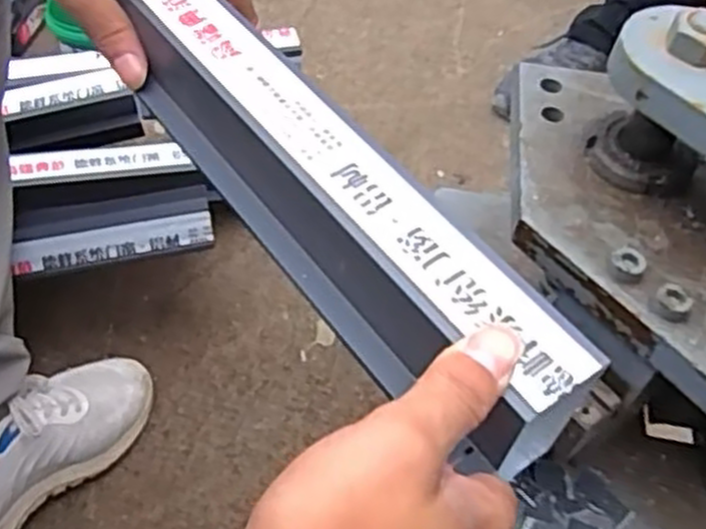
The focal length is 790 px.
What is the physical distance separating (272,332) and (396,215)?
1.779ft

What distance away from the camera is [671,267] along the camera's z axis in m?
0.323

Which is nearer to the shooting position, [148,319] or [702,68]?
[702,68]

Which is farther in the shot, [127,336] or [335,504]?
[127,336]

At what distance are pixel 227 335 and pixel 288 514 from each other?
621 millimetres

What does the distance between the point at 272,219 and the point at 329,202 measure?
51 mm

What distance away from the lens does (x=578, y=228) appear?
1.080 feet

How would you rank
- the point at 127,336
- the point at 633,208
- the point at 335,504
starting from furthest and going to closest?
the point at 127,336, the point at 633,208, the point at 335,504

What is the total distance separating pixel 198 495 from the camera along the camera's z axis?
74.0cm

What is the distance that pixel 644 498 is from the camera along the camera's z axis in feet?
1.326

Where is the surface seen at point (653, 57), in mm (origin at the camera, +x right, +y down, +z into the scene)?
(110, -77, 303)

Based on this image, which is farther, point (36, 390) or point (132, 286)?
point (132, 286)

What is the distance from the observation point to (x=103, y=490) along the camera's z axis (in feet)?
2.409

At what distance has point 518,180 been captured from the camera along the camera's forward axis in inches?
13.44

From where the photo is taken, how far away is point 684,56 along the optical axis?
0.303 metres

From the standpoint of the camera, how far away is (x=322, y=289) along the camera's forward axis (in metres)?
0.359

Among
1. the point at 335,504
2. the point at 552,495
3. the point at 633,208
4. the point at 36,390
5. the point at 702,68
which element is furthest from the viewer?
the point at 36,390

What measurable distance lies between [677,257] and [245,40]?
21.7 centimetres

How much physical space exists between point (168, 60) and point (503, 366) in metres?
0.243

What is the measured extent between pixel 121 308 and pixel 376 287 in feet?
1.952

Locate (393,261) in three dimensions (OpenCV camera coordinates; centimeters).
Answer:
(1.5, -0.1, 31.9)

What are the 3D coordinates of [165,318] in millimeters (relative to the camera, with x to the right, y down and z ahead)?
(-204, 58, 851)

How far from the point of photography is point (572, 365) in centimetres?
29.9
